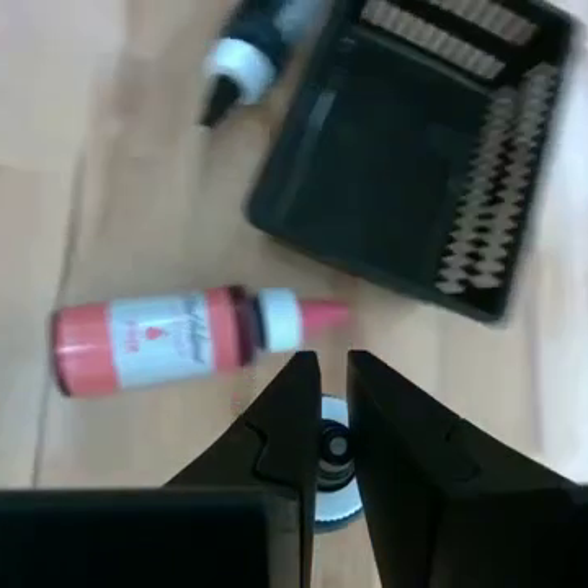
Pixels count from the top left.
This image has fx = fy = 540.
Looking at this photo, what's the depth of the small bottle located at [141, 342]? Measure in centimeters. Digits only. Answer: 20.1
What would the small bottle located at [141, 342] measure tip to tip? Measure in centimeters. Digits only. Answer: 11.8
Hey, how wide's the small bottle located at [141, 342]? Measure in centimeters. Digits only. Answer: 3.3
